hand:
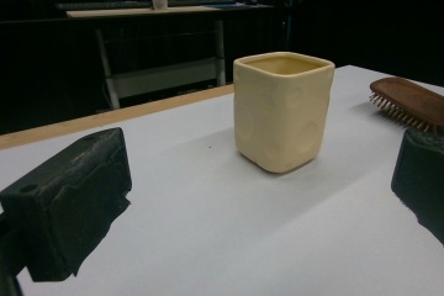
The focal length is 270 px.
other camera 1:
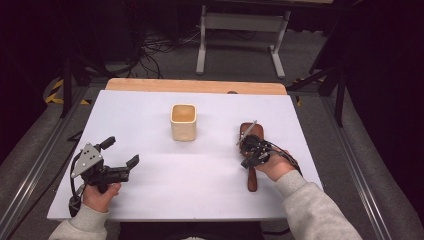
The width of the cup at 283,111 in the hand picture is 0.099 meters.
